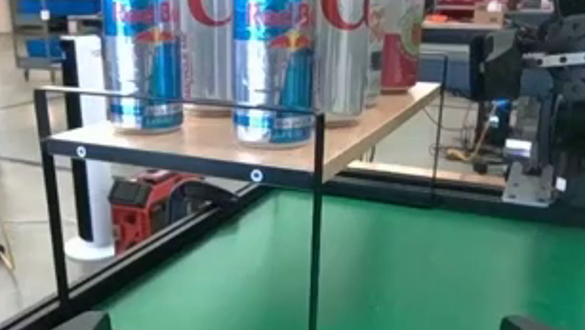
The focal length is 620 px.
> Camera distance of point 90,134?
422 mm.
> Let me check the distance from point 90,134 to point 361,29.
203 mm.
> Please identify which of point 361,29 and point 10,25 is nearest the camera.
Point 361,29.
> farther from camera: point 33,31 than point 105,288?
Yep.
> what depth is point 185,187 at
692 mm.
